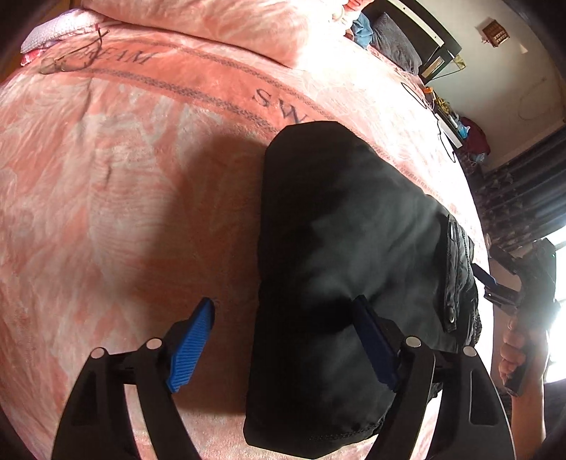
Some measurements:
**Estimate the distance between the camera and the bed at column 105, row 212. I need it in centimetres.**
12.4 cm

**Estimate the distance between the camera and the folded pants at column 339, row 247. I need it in centimetres.**
11.9 cm

**Estimate the distance between the camera and point column 98, row 218. I need it in centimetres.**
12.0 cm

**Estimate the distance between the camera and point column 189, row 179. I need it in centimetres.**
16.3 cm

**Estimate the distance between the camera and point column 198, row 314. I need it in centimetres.**
9.5 cm

**Estimate the distance between the camera and point column 337, row 245. I need it in centimetres.**
11.9 cm

**Checking: how far is point column 205, row 374 from my camera right now, in centimetres?**
12.5 cm

